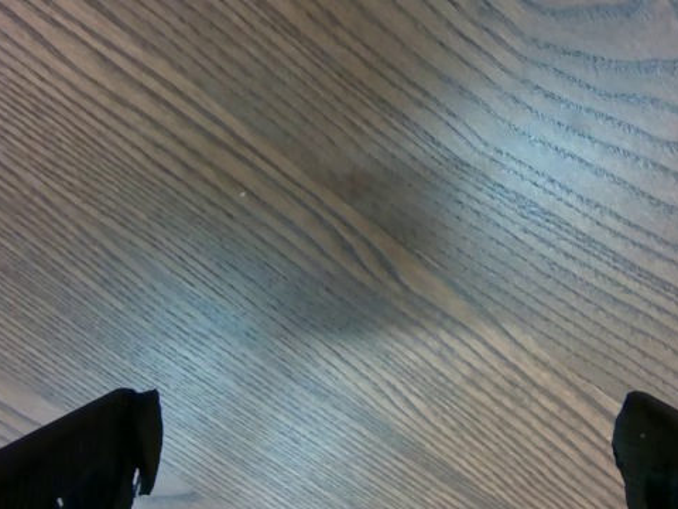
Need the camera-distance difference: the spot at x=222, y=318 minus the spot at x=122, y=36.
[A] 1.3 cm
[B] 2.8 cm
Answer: B
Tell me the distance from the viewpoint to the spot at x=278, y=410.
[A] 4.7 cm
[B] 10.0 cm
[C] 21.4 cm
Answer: C
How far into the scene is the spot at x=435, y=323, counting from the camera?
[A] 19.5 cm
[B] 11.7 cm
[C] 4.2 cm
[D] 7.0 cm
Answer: A
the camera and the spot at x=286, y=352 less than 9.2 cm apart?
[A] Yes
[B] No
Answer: B
